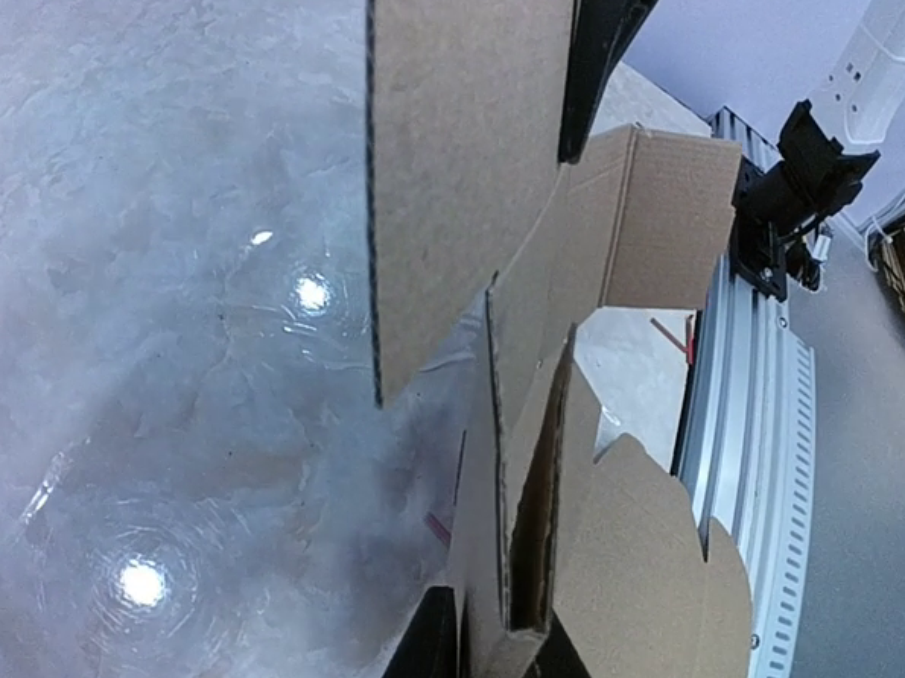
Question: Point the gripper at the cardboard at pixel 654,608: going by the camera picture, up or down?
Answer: Down

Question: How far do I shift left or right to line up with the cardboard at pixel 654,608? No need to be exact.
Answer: Right 10 centimeters

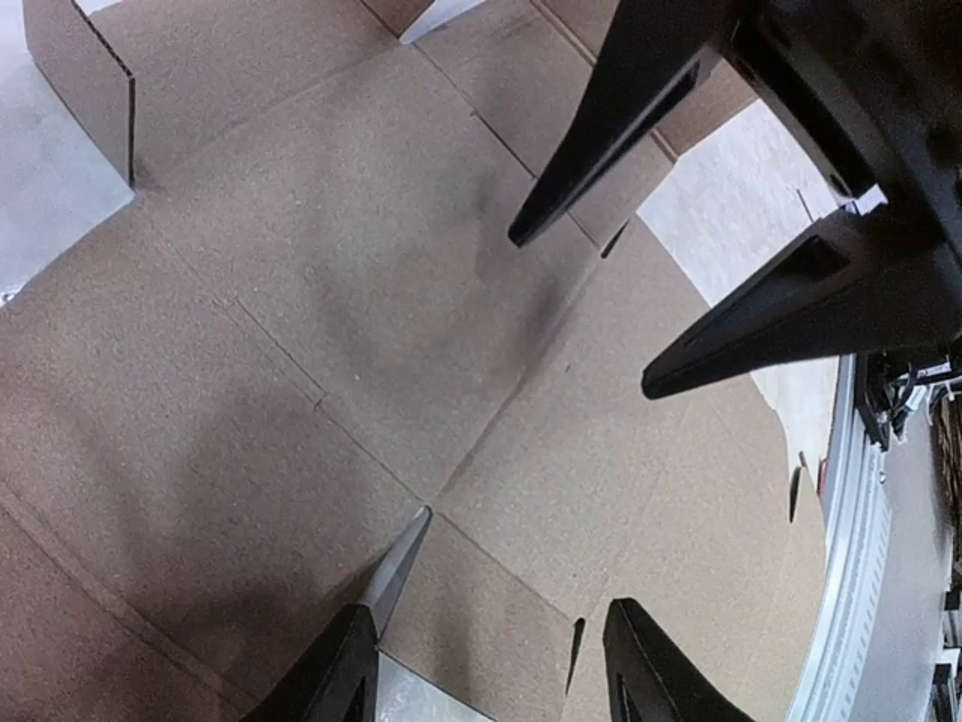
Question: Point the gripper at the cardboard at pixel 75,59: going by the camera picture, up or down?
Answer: Up

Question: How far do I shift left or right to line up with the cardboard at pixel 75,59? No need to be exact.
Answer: Left 10 centimeters

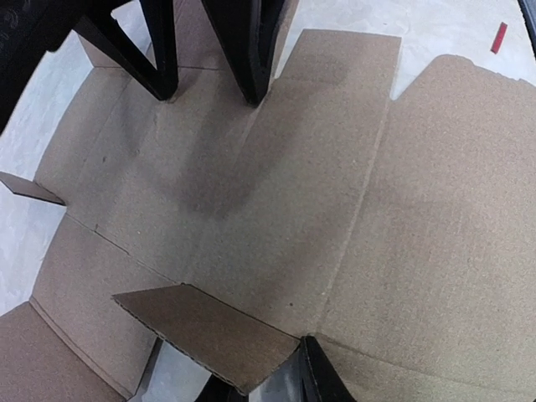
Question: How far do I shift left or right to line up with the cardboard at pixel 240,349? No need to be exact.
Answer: Left 1 centimeter

